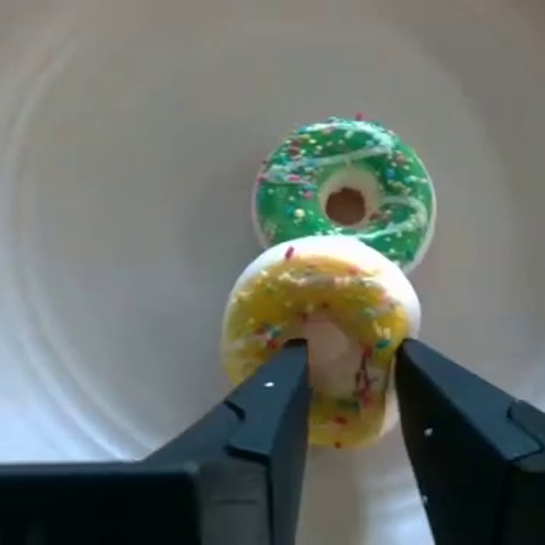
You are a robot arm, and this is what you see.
**Question:** Under 10 centimeters from my fingertips to the green-iced donut at x=347, y=191? Answer yes or no.
**Answer:** Yes

**Question:** For the gripper to line up with the yellow-iced donut at x=320, y=327, what vertical move in the end effector's frame is needed? Tell me briefly.
**Answer:** Approximately 1.0 centimeters up.

